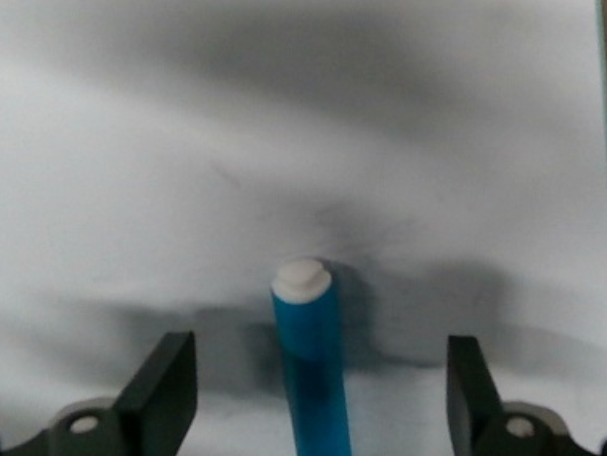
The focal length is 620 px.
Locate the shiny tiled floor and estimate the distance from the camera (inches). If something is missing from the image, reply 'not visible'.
not visible

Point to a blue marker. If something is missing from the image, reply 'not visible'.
315,394

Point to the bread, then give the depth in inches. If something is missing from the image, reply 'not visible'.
not visible

